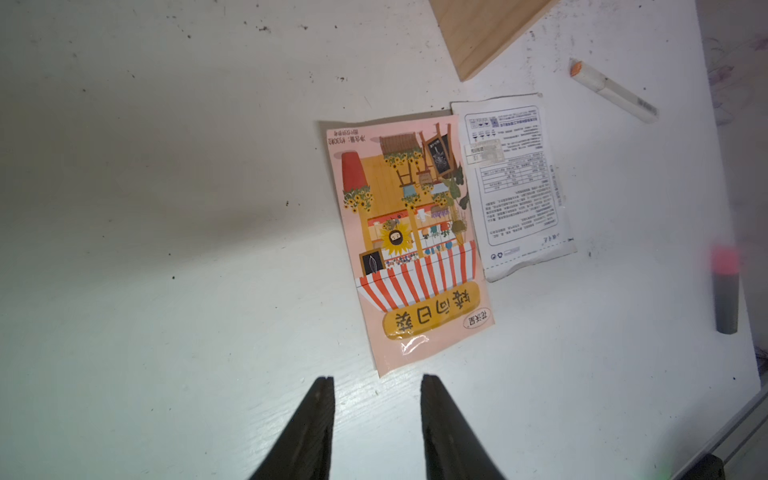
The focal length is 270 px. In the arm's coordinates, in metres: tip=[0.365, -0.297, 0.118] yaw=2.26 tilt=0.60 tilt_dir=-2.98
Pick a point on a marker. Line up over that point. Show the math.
Marker: pixel (585, 74)
Where the gripper would land: (332, 318)
Offset right in the picture ~ 0.252 m
Offset up in the picture ~ 0.210 m
Picture right, in the arm's axes = (cos(yaw), sin(yaw)) = (cos(2.26), sin(2.26)) = (-0.636, 0.772)
Picture up, in the arm's axes = (-sin(yaw), cos(yaw)) = (-0.772, -0.636)
Move = offset right * picture right + offset up * picture up = 0.252 * (-0.636, 0.772) + 0.210 * (-0.772, -0.636) = (-0.322, 0.061) m
New position = tip + move = (0.365, -0.297) + (-0.322, 0.061) = (0.043, -0.236) m
Distance to move = sqrt((-0.322)**2 + 0.061**2) = 0.328 m
Lined up already (within 0.02 m)? 0.328 >= 0.02, so no
